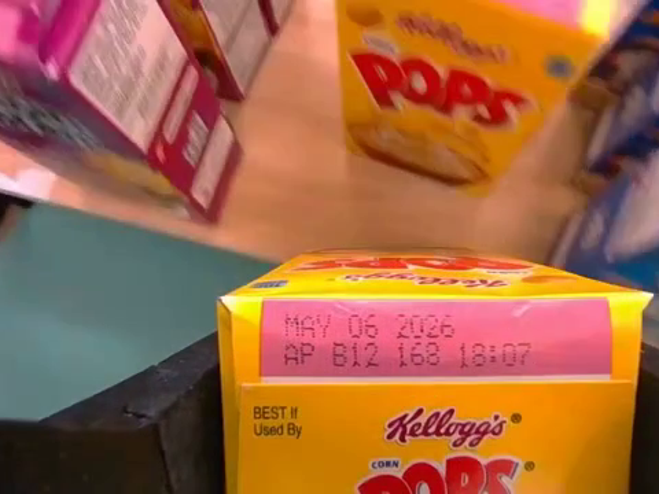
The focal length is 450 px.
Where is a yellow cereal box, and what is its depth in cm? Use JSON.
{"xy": [430, 365], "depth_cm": 6.6}
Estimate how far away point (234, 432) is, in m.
0.067
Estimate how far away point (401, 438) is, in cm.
6.6
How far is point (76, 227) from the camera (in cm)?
25.8
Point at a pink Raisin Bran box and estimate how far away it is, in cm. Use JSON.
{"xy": [70, 74], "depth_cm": 10.2}
